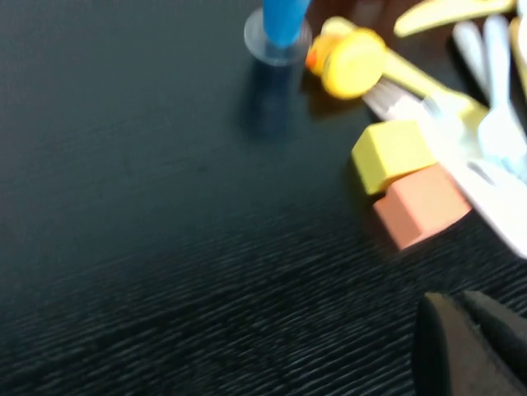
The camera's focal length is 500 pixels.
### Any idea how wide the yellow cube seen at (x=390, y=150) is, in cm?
~4.8 cm.

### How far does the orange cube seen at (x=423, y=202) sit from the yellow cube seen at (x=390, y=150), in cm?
~3.8 cm.

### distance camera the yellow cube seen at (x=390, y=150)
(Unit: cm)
~30.7 cm.

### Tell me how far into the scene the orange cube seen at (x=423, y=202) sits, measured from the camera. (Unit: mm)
~297 mm.

